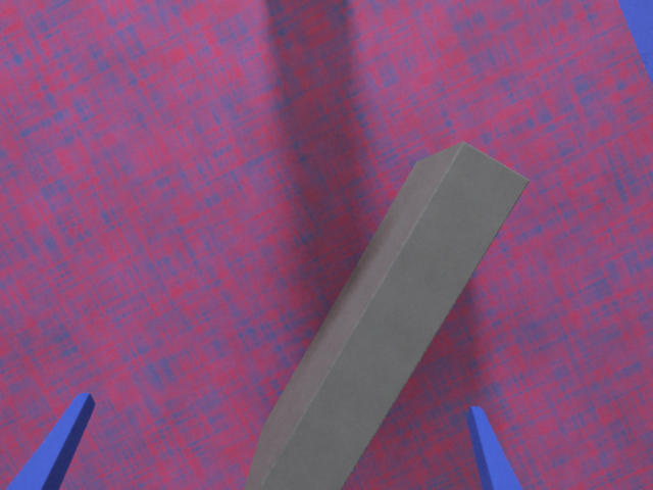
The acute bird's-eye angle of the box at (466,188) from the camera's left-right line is 60°.
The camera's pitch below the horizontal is 84°.
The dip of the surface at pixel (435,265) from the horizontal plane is 0°.
